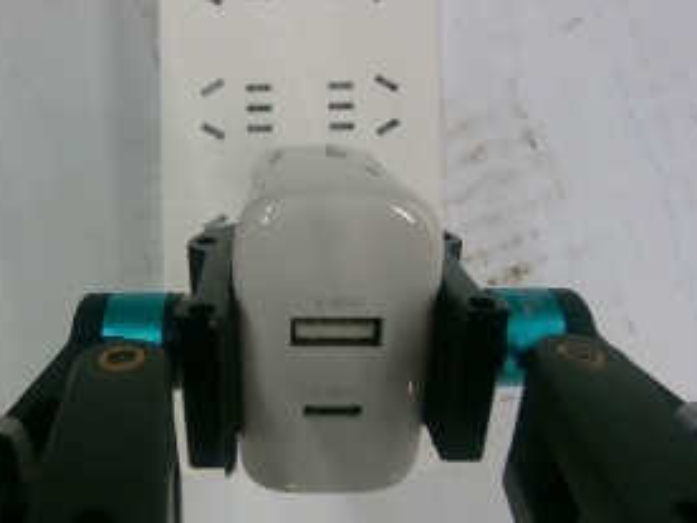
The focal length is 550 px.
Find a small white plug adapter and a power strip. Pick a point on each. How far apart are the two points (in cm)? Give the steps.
Small white plug adapter: pixel (337, 264), depth ≈ 6.7 cm
Power strip: pixel (289, 69), depth ≈ 16.9 cm
Difference in the image plane ≈ 6.7 cm
Depth difference = 16.9 - 6.7 = 10.2 cm
Distance = sqrt(difference in the image plane^2 + depth difference^2) = sqrt(6.7^2 + 10.2^2) = 12.2 cm
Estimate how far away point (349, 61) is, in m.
0.17
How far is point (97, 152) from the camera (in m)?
0.20
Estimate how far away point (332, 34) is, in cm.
16.9
